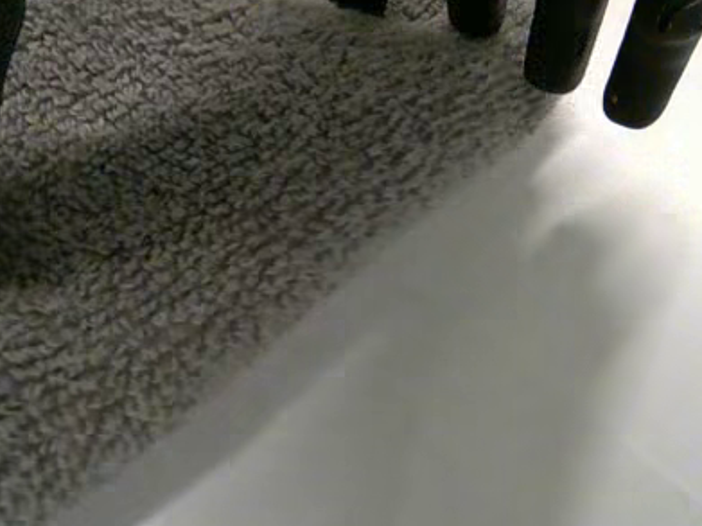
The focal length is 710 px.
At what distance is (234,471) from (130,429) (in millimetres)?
22

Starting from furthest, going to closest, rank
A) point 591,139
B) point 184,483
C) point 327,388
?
point 591,139 > point 327,388 > point 184,483

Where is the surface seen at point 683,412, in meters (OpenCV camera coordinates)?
(0.068, 0.030, 0.144)

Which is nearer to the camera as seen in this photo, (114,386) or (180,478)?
(180,478)

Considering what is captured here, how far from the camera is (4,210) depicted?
15.6 cm

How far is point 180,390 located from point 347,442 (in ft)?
0.106

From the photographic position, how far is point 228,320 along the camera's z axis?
145mm

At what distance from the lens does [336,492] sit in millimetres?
112

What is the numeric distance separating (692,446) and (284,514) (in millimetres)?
83

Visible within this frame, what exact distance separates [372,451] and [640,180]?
140 mm

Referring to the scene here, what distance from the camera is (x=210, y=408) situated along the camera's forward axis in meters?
0.120

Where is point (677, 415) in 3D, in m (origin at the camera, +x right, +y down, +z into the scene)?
(0.066, 0.031, 0.143)

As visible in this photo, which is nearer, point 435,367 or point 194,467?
point 194,467

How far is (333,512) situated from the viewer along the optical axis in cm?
11.0

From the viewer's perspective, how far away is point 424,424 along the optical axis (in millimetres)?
127

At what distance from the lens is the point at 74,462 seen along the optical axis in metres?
0.114

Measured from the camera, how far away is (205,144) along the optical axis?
0.632 ft

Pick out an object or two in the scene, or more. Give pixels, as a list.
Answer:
- grey towel (184, 185)
